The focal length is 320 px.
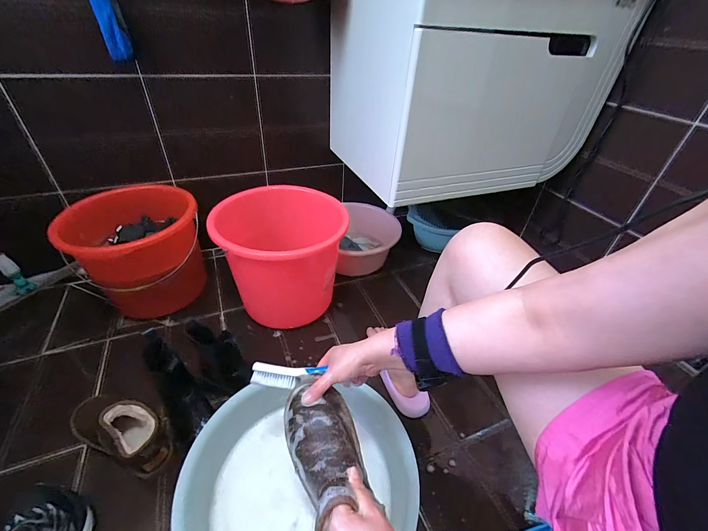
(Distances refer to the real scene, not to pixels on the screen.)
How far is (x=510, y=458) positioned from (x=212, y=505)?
0.60 meters

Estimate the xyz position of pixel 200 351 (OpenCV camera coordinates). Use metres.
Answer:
(-0.339, 0.190, 0.702)

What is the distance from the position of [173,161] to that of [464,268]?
101.4cm

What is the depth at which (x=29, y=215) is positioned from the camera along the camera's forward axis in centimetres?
98.4

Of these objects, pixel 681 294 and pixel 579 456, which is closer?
pixel 681 294

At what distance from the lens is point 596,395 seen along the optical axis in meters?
0.41

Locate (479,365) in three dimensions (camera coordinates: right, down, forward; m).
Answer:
(0.153, 0.122, 0.388)

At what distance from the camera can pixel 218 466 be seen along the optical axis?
0.60 metres

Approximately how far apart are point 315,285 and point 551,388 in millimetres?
608

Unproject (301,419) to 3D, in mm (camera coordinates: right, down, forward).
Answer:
(-75, 219, 454)

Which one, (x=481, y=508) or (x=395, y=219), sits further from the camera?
(x=395, y=219)

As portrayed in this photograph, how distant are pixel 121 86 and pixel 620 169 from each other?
4.861 ft

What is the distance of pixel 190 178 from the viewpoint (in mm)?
1073

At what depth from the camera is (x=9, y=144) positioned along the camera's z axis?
2.876 ft

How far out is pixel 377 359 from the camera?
1.497 feet

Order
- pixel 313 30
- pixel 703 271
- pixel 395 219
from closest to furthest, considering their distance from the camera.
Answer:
pixel 703 271 → pixel 313 30 → pixel 395 219

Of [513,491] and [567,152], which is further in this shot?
[567,152]

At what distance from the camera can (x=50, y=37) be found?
754 mm

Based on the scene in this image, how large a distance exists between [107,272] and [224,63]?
2.556ft

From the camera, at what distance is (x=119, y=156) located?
3.358ft

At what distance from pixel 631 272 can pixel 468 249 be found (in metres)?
0.25

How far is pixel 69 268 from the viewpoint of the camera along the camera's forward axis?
1.06 m

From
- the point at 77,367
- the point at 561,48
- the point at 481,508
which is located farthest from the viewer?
the point at 77,367
